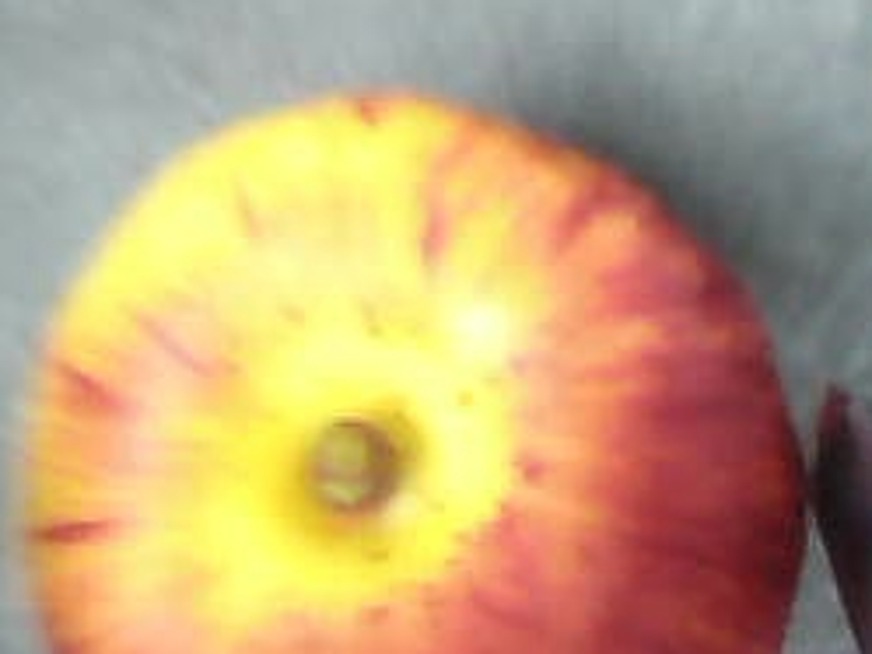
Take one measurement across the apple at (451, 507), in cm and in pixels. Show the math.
Actual size ≈ 6.3 cm
Edges: (32, 385), (788, 606)
Size in pixels = sqrt((788 - 32)^2 + (606 - 385)^2) = 788 px
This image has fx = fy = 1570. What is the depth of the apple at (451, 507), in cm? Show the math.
Distance from the camera = focal length * actual size / size in pixels = 1570 * 6.3 / 788 = 12.6 cm
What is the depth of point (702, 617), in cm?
11.6
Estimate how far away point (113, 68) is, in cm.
20.7
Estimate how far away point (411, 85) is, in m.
0.202
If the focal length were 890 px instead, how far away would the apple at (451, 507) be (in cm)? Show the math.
Distance from the camera = focal length * actual size / size in pixels = 890 * 6.3 / 788 = 7.1 cm
